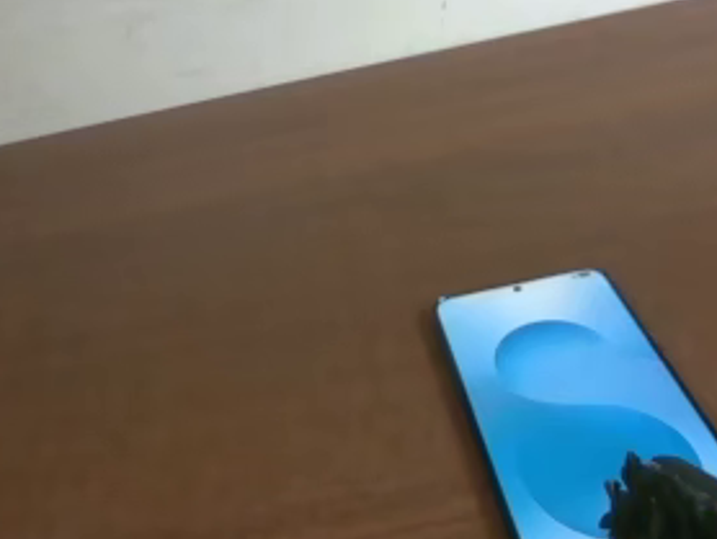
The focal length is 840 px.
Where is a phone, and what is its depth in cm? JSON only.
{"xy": [581, 403], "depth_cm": 29.8}
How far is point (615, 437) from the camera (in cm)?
28.4
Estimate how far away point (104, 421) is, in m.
0.358
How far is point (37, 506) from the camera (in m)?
0.325
